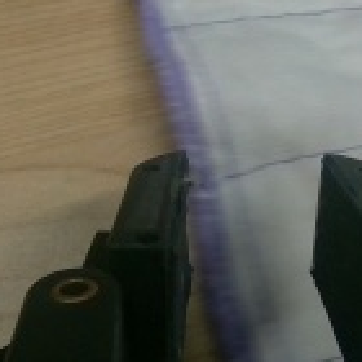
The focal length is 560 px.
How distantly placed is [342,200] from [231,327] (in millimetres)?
43

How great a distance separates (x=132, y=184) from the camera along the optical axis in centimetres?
9.1

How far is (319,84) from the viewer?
0.486 feet

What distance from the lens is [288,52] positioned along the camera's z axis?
0.153 meters

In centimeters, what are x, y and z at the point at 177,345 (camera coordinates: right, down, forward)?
(0.0, 2.4, 8.2)

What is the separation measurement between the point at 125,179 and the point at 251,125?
0.114 ft

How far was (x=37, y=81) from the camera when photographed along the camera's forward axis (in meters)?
0.144

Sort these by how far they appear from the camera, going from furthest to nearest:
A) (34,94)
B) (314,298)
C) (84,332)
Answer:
(34,94) → (314,298) → (84,332)

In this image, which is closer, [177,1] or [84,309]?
[84,309]

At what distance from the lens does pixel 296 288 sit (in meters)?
0.122

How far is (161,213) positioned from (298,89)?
0.079 metres

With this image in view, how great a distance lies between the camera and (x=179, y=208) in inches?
3.52

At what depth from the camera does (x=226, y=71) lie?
14.8cm

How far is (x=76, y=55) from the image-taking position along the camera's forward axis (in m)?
0.148

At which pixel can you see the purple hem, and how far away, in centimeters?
(171, 68), 14.8 centimeters

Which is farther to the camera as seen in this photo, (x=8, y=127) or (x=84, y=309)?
(x=8, y=127)

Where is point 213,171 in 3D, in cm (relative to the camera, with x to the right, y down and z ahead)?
(0.8, -0.2, 13.4)
